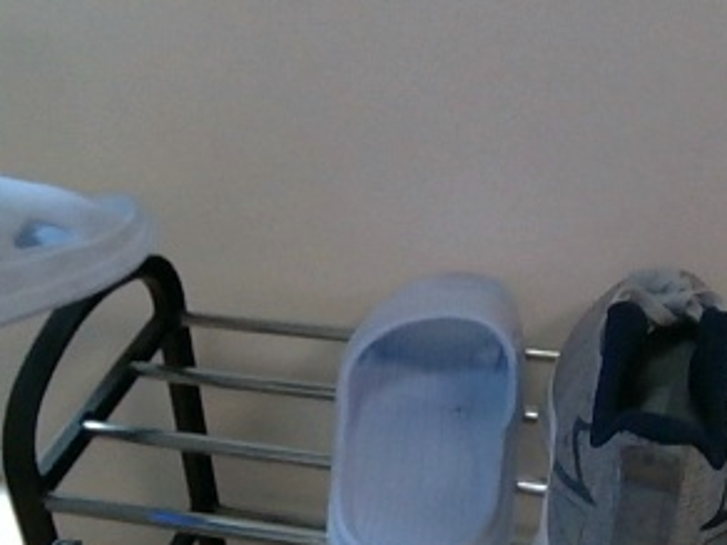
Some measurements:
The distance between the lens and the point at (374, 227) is 62 cm.
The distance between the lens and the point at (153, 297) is 62 cm.
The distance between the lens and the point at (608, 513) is 34 cm.
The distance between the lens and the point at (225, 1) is 57 cm.
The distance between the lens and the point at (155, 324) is 62 cm.
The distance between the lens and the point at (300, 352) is 65 cm.
